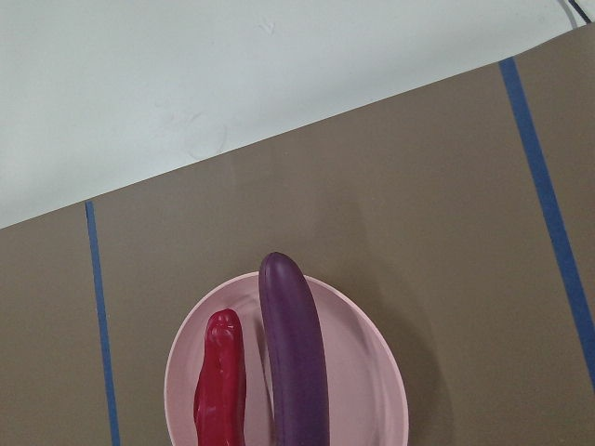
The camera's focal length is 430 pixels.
1. How far into the scene is point x=141, y=193, counting from the camera, in m? No need to be exact.
0.42 m
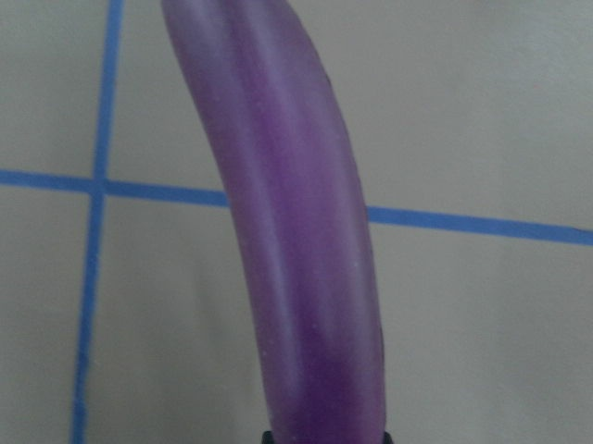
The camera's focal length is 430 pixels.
2. How far into the scene is point x=190, y=363, counting from the camera, in m? No need to be exact.
0.28 m
